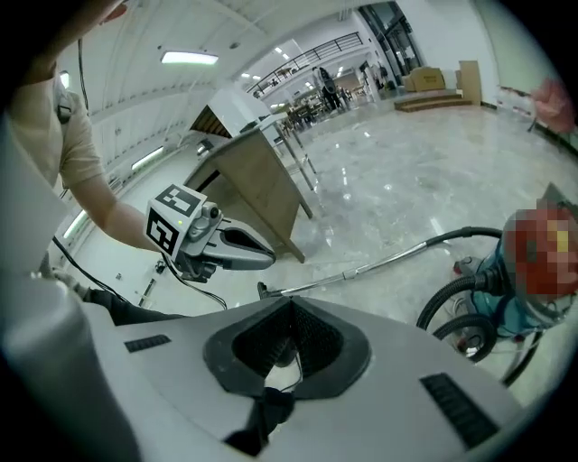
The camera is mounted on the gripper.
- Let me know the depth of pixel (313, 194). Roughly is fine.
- I'd estimate 134 cm.
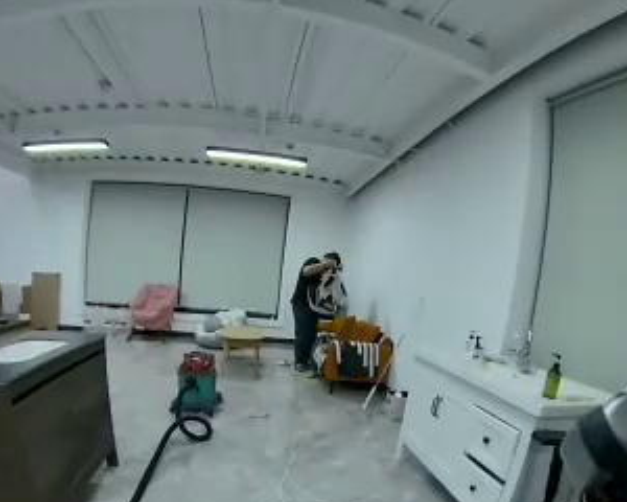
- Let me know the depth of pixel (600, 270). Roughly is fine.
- I'd estimate 129 cm.
